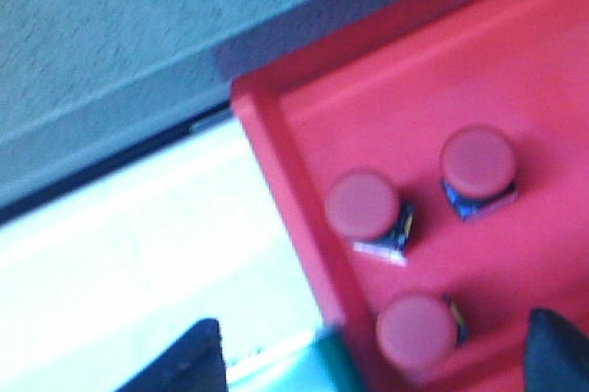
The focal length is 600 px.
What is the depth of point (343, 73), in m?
0.405
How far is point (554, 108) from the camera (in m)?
0.376
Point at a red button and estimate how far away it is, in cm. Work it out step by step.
Pixel: (477, 158)
Endpoints: (452, 135), (505, 189)
Span in the image = sqrt((505 - 452)^2 + (189 - 135)^2) = 76 px
True span: about 3.8 cm
Depth = focal length * true span / span in the image = 600 * 3.8 / 76 = 30.0 cm
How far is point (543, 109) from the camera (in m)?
0.377
